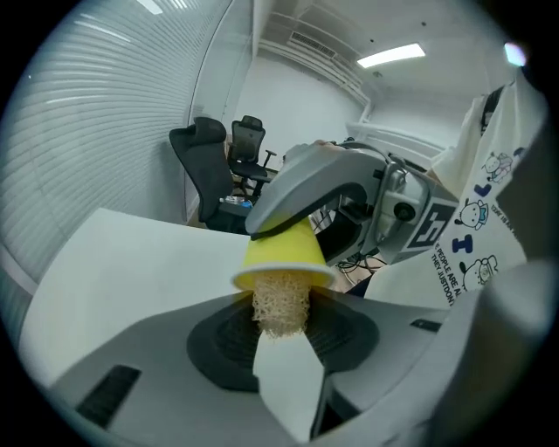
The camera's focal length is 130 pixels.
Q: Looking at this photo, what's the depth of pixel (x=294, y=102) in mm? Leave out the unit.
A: 2382
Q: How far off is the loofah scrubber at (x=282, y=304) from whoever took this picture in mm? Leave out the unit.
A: 71
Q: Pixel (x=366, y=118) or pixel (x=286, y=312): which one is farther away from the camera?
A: pixel (x=366, y=118)
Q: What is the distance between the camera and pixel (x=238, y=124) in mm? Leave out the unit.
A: 1530
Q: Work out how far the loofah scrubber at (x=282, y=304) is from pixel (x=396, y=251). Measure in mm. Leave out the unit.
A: 125
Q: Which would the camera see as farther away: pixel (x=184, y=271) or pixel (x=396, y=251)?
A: pixel (x=184, y=271)
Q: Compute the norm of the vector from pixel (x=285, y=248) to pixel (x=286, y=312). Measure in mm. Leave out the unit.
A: 39
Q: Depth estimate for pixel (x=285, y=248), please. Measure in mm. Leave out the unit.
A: 76
